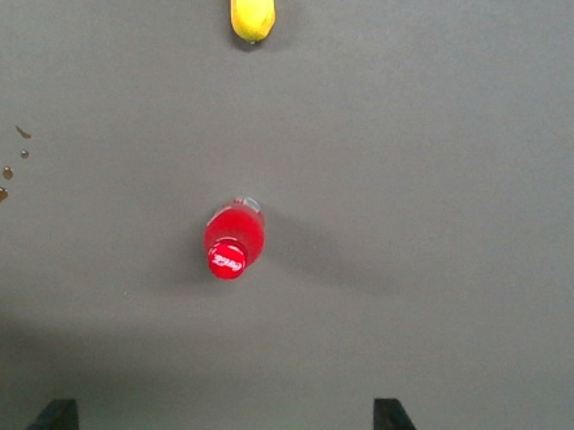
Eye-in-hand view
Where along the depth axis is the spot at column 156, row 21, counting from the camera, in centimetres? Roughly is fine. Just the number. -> 50
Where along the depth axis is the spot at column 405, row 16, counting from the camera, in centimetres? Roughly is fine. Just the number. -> 51
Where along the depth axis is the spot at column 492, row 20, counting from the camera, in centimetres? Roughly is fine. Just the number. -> 52
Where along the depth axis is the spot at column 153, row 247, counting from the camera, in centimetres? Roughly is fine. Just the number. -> 53
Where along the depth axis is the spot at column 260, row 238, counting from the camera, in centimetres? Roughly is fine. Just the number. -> 42
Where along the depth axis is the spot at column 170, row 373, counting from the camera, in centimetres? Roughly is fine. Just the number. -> 55
